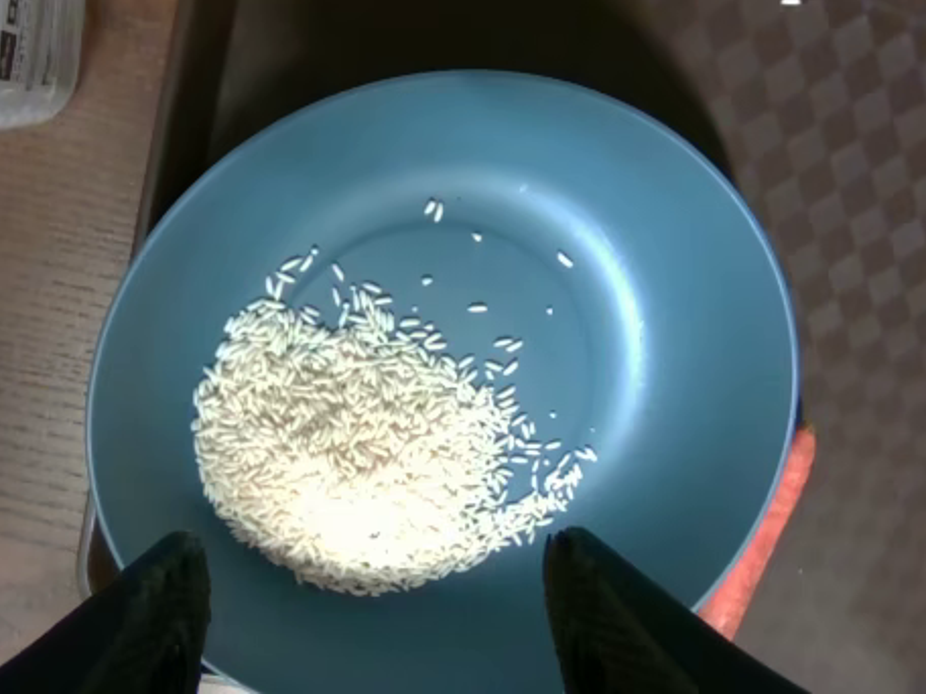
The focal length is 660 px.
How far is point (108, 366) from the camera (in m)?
0.173
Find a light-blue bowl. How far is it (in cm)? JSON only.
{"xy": [660, 356], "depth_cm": 22.3}
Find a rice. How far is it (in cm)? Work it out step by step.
Pixel: (354, 439)
Endpoints: (288, 567), (438, 355)
Apparent size = √((438 − 288)² + (567 − 355)²) = 260 px
Actual size ≈ 9.4 cm
Depth = focal length × actual size / apparent size = 660 × 9.4 / 260 = 23.9 cm
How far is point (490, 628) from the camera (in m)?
0.239
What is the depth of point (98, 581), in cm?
23.7
